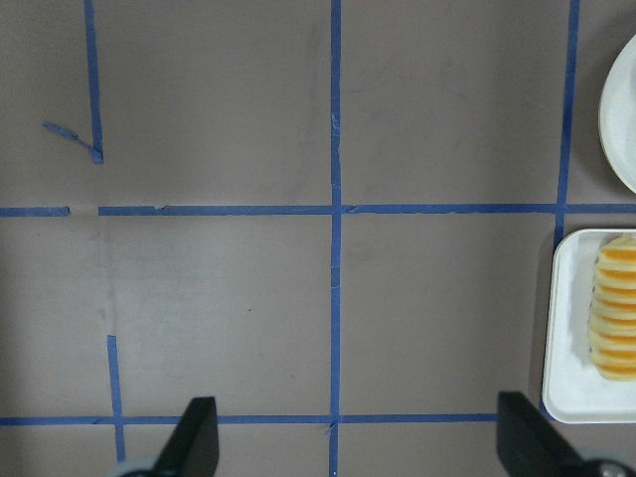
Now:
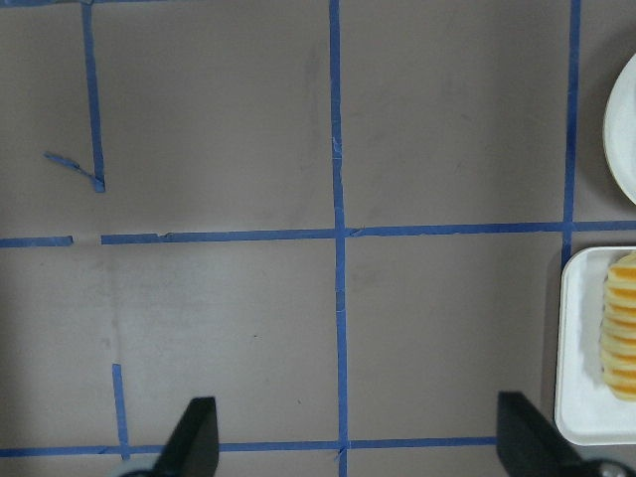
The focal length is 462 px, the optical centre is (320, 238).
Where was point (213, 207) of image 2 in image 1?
[210, 180]
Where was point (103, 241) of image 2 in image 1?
[101, 213]
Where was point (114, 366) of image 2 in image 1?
[109, 337]
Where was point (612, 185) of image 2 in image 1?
[606, 168]
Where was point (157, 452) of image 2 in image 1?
[151, 423]
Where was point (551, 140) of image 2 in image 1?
[547, 122]
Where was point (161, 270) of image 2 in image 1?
[158, 243]
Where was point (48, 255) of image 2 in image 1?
[44, 226]
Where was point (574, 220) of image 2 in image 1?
[568, 202]
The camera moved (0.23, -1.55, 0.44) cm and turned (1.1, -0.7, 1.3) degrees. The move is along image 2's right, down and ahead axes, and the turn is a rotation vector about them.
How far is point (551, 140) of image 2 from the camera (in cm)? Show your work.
In image 1: (547, 122)
Lens distortion: small
With the camera's turn undone = (547, 122) rotated by (-1.1, 0.7, -1.3) degrees = (550, 126)
Disparity in y = 126 − 140 = -14 px
Pixels from centre = 126 − 238 = -112 px
Depth = (focal length × move down − pixels from centre × move ahead) ÷ disparity = (462 × (-1.55) − (-112) × 0.44) ÷ (-14) = (-716.1 − (-49.28)) ÷ (-14) = -666.82 ÷ (-14) = 47.6 cm
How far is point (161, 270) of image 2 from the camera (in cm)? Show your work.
In image 1: (158, 243)
Lens distortion: small
With the camera's turn undone = (158, 243) rotated by (-1.1, 0.7, -1.3) degrees = (164, 255)
Disparity in y = 255 − 270 = -15 px
Pixels from centre = 255 − 238 = 17 px
Depth = (focal length × move down − pixels from centre × move ahead) ÷ disparity = (462 × (-1.55) − 17 × 0.44) ÷ (-15) = (-716.1 − 7.48) ÷ (-15) = -723.58 ÷ (-15) = 48.2 cm
